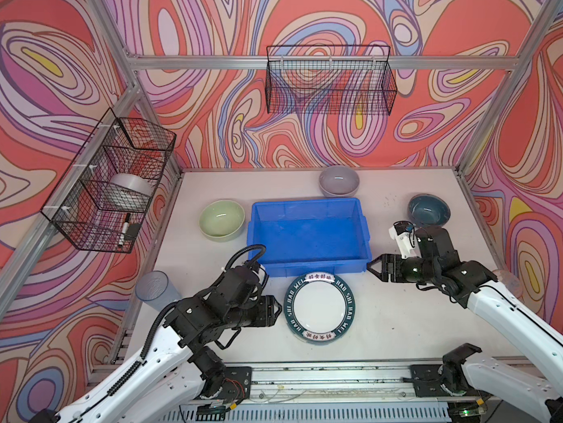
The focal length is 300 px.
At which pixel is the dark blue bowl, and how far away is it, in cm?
(422, 207), 107.5 cm
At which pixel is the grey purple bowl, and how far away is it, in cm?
(340, 181), 115.8 cm
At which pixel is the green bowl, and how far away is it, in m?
(220, 220), 1.053 m
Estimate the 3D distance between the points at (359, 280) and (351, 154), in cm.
53.5
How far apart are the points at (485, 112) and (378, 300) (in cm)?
78.6
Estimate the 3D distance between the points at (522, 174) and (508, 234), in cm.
20.9
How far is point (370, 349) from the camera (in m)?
0.81
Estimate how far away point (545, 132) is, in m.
0.84
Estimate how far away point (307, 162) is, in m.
1.26
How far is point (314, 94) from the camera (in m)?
1.04
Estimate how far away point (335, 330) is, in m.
0.80
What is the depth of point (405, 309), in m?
0.88
